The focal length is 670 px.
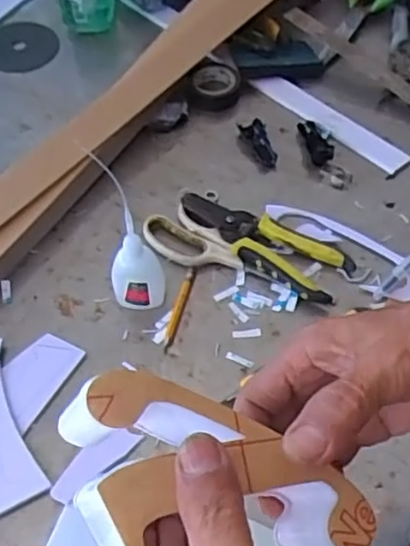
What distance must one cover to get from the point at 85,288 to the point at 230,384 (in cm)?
16.3

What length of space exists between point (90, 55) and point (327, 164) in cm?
32.3

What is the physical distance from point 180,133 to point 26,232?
0.20m

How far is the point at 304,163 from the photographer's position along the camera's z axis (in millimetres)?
701

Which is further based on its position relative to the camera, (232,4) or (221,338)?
(232,4)

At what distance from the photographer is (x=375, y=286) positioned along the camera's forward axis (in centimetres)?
60.8

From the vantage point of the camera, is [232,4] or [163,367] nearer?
[163,367]

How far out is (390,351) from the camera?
28.6 cm

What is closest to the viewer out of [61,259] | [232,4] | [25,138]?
[61,259]

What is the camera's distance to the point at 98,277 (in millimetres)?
622

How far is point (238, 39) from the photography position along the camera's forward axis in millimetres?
797

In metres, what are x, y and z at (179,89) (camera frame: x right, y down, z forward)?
(-0.027, -0.197, 0.748)

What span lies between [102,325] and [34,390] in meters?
0.08

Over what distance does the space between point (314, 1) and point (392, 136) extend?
24.2 centimetres

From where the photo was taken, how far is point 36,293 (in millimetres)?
612

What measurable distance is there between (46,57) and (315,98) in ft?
1.03

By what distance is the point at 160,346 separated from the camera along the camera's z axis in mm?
576

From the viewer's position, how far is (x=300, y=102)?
0.76 meters

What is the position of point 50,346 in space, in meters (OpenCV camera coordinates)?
(-0.131, 0.063, 0.573)

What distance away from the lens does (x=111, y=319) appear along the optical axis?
0.59 m

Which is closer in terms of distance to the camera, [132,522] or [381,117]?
[132,522]

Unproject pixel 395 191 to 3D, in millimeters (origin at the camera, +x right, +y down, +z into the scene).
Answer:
(195, -82, 686)

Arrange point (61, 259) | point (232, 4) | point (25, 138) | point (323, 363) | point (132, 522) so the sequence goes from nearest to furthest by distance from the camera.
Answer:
point (132, 522)
point (323, 363)
point (61, 259)
point (25, 138)
point (232, 4)
